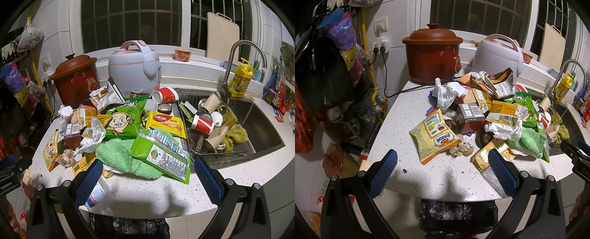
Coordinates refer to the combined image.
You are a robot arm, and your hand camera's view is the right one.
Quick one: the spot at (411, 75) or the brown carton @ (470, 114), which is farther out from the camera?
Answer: spot at (411, 75)
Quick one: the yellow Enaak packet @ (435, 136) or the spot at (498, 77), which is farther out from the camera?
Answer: spot at (498, 77)
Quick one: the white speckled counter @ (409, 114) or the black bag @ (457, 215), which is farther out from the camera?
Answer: black bag
